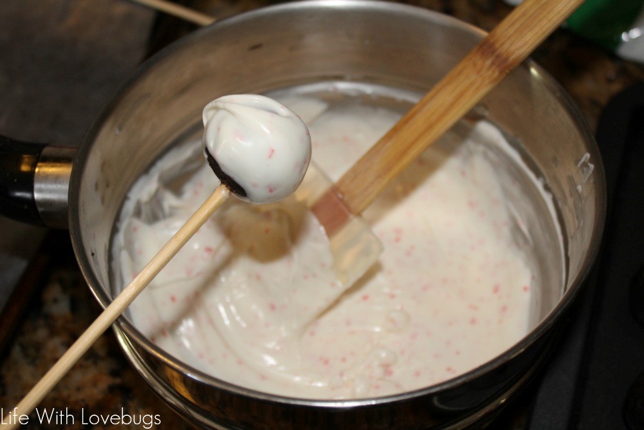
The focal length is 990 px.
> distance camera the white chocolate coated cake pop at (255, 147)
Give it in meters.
Approx. 0.275 meters.
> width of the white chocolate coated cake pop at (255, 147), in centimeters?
Approx. 3.4 centimeters.
